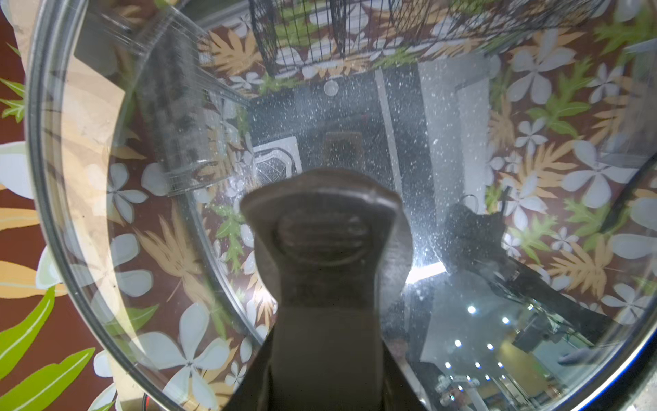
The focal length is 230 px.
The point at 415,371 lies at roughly 68 mm from the camera.
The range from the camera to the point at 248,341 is 141 mm.
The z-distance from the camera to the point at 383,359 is 71 mm.
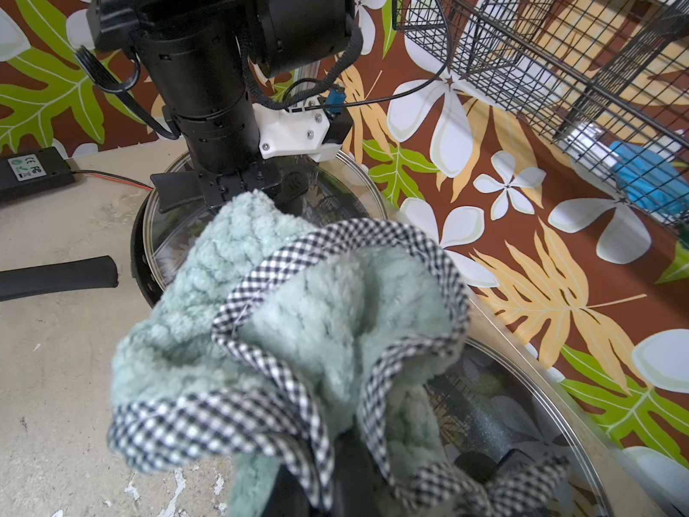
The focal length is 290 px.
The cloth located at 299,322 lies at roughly 77 mm from the camera.
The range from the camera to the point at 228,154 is 211 mm.
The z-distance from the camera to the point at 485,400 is 387 mm.
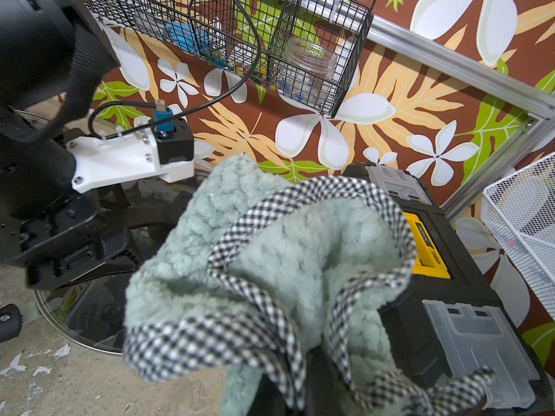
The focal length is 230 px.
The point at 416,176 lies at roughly 504 mm from the camera.
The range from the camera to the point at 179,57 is 523 mm.
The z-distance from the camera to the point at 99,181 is 197 mm.
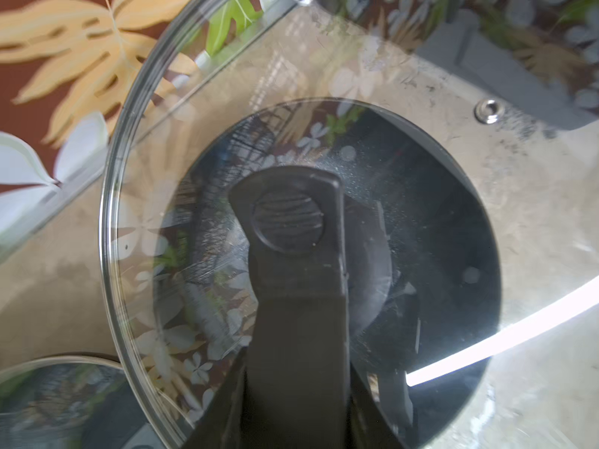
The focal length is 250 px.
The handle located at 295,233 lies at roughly 78 mm from the camera.
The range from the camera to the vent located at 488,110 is 342 mm.
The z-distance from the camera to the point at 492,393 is 288 mm.
